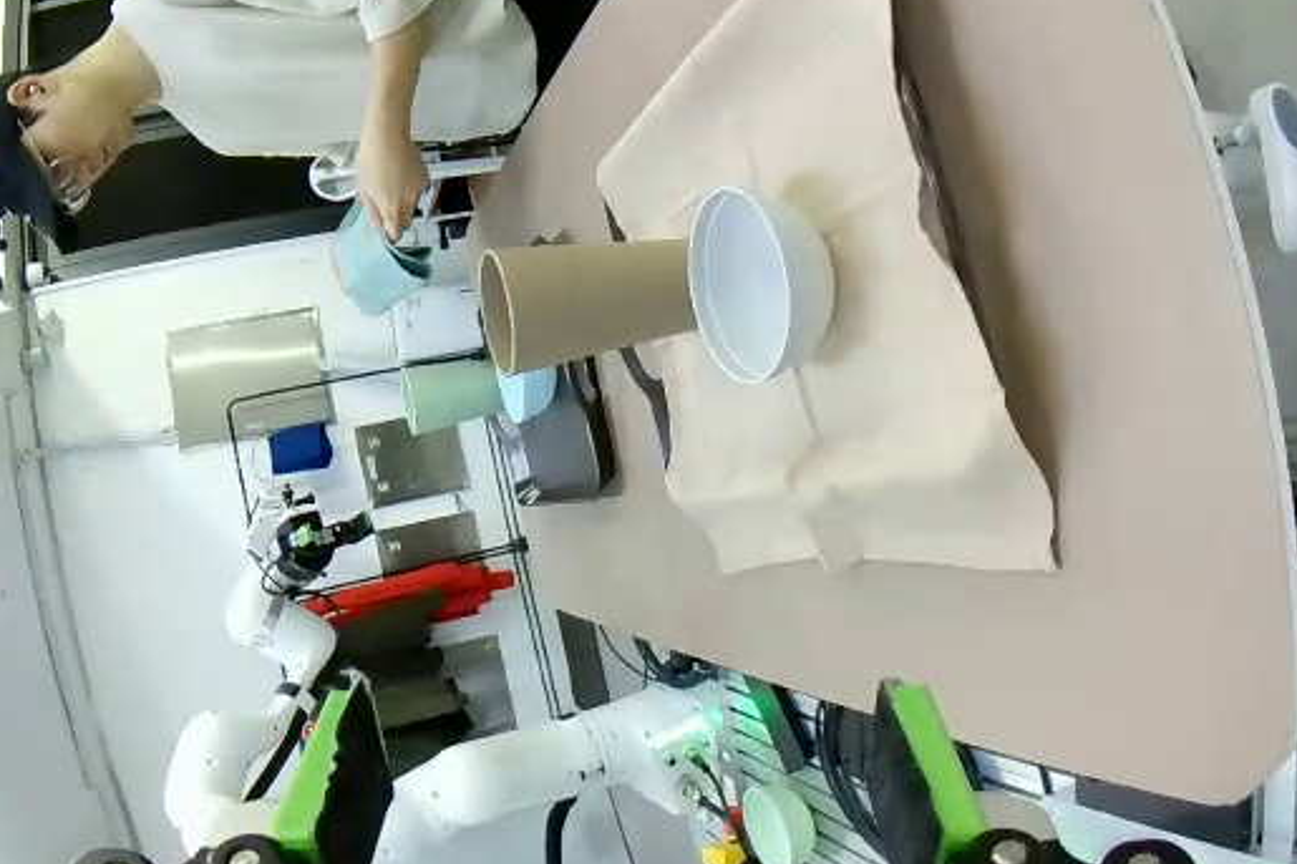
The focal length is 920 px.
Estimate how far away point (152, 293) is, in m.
4.206
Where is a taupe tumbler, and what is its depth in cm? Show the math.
Pixel: (560, 303)
Edge pixels: (580, 244), (591, 355)
Span in pixels = sqrt((591 - 580)^2 + (355 - 244)^2) = 112 px
Real span: about 7.3 cm
Depth = focal length * real span / span in pixels = 920 * 7.3 / 112 = 60.0 cm
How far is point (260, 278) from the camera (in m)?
4.390
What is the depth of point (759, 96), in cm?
53.0
